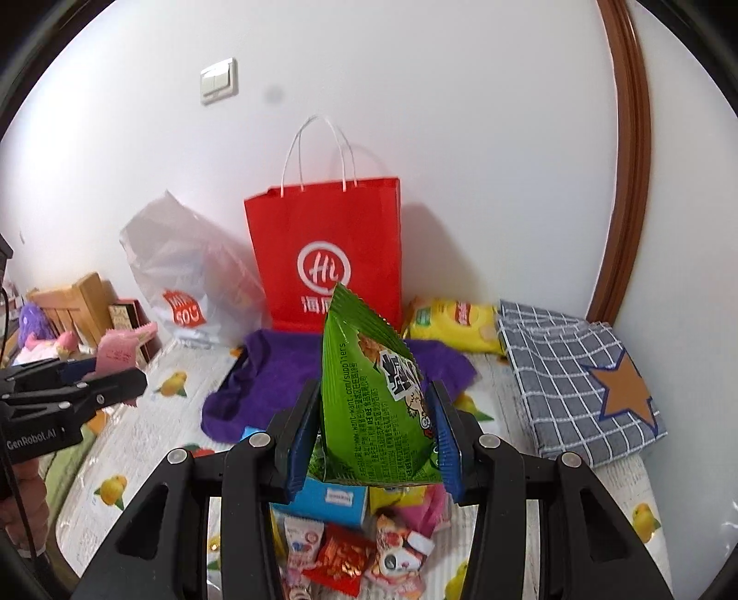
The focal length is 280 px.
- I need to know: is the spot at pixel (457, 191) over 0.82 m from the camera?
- no
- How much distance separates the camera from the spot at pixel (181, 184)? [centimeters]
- 47.0 cm
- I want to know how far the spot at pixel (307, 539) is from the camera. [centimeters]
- 20.4 cm
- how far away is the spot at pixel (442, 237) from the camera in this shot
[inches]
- 19.5 in
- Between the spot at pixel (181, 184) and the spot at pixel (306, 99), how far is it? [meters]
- 0.333 m
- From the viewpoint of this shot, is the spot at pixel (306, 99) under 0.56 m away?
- yes
